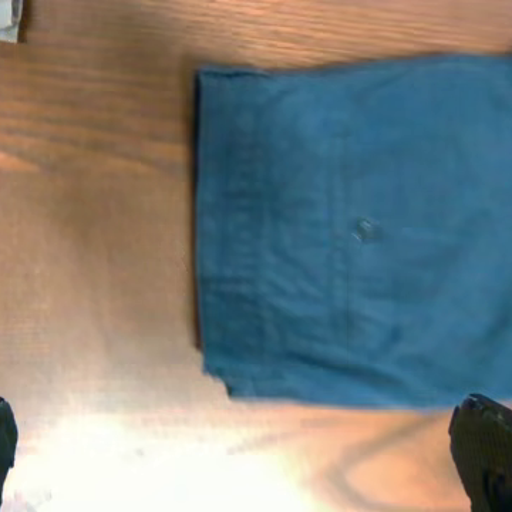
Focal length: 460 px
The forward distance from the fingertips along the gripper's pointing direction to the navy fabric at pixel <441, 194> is 10.3 in.
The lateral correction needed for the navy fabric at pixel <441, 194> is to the right.
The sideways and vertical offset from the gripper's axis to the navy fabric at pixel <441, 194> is 6.1 in right and 1.5 in down.
